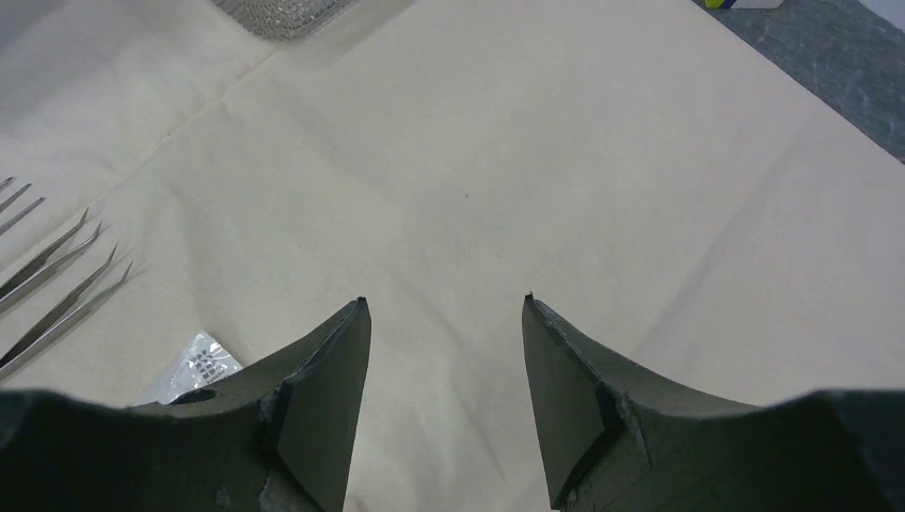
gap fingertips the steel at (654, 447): 9.9 centimeters
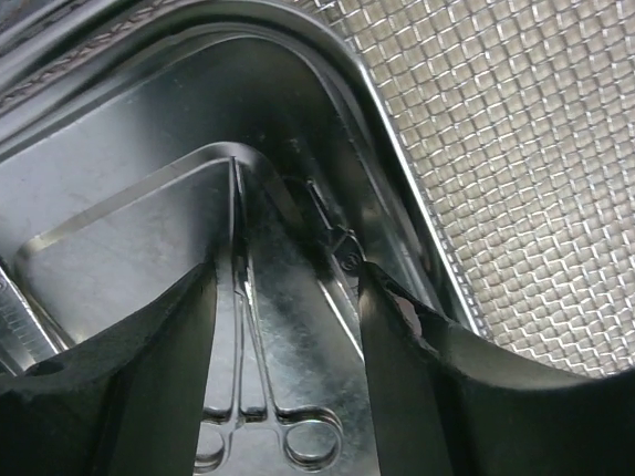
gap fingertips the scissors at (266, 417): 6.9 centimeters
